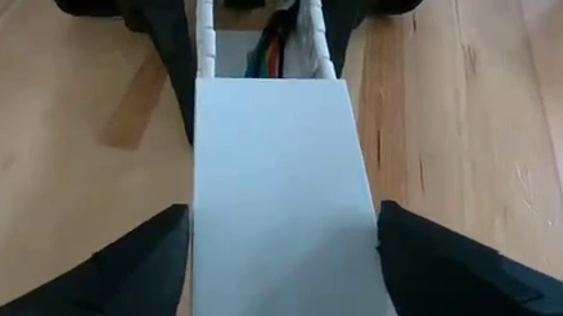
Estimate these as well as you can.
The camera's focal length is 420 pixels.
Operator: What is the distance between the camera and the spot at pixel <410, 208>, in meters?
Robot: 0.167 meters
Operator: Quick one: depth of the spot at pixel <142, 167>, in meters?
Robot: 0.164 meters
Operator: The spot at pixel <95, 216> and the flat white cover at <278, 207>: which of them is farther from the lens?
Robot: the spot at pixel <95, 216>
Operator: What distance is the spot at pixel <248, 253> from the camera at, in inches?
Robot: 3.8 inches
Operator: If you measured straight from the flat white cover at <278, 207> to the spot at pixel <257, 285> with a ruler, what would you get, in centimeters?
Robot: 2.0 centimeters
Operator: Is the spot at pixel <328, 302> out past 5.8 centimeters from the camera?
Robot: yes
